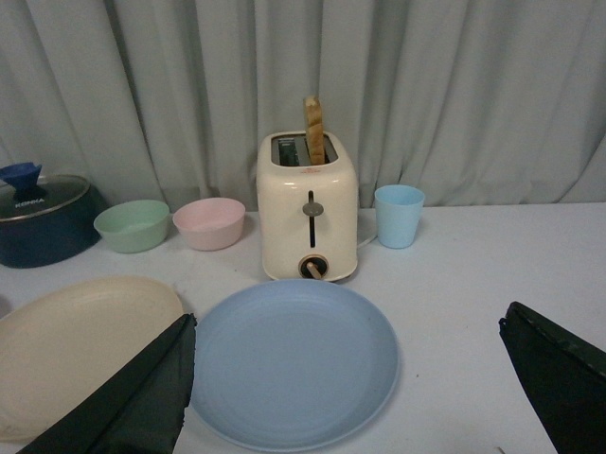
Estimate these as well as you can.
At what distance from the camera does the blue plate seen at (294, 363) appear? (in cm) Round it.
40
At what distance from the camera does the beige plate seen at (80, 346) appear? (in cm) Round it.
43
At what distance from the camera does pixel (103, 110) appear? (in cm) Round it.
58
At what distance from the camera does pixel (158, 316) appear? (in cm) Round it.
47
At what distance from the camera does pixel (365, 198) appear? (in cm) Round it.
70
